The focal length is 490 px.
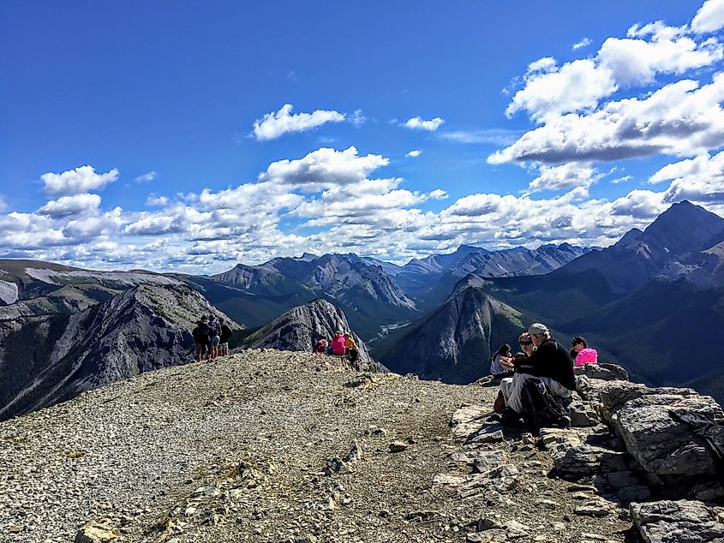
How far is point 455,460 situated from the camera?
14695 millimetres

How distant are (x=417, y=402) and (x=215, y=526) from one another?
46.2 feet

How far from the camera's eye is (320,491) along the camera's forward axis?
45.0 ft

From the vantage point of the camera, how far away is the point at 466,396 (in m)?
25.7

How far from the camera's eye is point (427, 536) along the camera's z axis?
34.9ft

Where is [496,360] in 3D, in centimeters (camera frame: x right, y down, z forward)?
(806, 531, 2933)

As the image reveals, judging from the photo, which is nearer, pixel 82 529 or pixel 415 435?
pixel 82 529

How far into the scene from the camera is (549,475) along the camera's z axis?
1253cm

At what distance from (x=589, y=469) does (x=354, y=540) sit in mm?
6134

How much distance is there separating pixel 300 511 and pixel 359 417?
31.9 feet

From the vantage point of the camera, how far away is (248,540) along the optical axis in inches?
447

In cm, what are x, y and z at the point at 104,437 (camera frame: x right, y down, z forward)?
(-1085, 700, 2067)

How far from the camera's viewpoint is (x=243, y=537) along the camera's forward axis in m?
11.5

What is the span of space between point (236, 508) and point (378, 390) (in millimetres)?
15396

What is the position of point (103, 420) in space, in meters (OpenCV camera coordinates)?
(-12.02, 6.94, 22.73)

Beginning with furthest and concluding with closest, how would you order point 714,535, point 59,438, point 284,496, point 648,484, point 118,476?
point 59,438
point 118,476
point 284,496
point 648,484
point 714,535

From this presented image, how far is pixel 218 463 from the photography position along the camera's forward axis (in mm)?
17625

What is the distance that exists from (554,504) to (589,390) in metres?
11.4

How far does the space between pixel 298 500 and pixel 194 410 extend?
13.3m

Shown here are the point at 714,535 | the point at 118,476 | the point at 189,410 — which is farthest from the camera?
the point at 189,410

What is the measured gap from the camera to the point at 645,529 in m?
9.08

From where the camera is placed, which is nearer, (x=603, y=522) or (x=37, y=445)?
(x=603, y=522)

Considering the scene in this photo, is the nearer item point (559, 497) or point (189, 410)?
point (559, 497)
